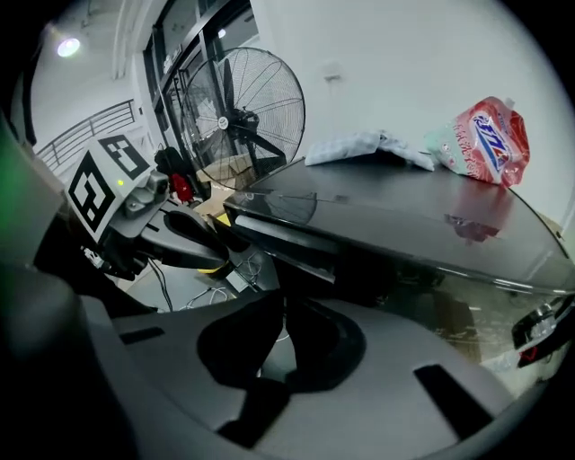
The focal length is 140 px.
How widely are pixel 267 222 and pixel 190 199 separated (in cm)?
299.7

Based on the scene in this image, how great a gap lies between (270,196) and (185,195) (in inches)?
115.06

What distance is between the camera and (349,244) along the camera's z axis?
0.309 feet

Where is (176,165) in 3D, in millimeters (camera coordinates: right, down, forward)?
(-2085, -1111, 1980)

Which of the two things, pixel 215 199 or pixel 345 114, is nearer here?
pixel 345 114

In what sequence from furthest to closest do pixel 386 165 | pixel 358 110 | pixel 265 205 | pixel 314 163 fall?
1. pixel 358 110
2. pixel 314 163
3. pixel 386 165
4. pixel 265 205

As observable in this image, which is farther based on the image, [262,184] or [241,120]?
[241,120]

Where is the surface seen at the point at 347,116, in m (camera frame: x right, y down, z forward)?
(0.301, -0.559, 0.551)

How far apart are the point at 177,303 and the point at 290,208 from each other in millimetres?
1474

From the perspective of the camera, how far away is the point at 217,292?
3.176 ft

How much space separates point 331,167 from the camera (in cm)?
24.8

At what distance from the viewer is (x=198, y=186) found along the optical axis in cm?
245.1

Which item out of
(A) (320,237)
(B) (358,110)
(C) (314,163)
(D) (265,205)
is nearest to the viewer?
(A) (320,237)

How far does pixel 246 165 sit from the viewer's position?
3.750 ft

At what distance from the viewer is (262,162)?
0.786m

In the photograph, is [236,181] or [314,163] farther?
[236,181]

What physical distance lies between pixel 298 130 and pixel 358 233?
61.4cm

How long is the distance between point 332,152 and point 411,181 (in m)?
0.159

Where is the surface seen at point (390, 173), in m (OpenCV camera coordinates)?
(0.155, -0.078, 0.170)

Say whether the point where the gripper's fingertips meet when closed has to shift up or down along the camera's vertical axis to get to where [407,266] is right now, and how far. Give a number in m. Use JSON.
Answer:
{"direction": "up", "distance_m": 0.026}

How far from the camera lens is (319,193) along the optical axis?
0.158 m

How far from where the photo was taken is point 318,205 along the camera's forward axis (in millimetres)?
142

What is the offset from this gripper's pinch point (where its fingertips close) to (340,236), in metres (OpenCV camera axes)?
(0.047, -0.044, -0.008)

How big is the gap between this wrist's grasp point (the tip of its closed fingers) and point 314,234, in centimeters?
5.6

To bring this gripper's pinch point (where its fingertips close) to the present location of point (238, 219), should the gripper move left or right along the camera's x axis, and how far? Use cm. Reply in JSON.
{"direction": "left", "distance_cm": 6.3}

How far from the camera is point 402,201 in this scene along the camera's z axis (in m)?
0.122
